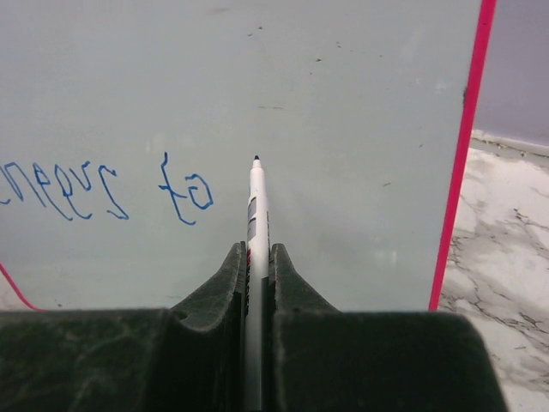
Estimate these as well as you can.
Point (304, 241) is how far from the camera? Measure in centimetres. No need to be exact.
Approx. 23 centimetres
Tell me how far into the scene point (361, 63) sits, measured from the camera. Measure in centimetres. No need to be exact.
Approx. 17 centimetres
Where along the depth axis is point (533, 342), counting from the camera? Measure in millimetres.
Approx. 286 millimetres
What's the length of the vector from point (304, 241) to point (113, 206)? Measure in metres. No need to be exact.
Approx. 0.15 metres
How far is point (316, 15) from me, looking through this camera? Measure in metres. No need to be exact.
Approx. 0.16 metres
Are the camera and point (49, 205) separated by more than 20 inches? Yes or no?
No
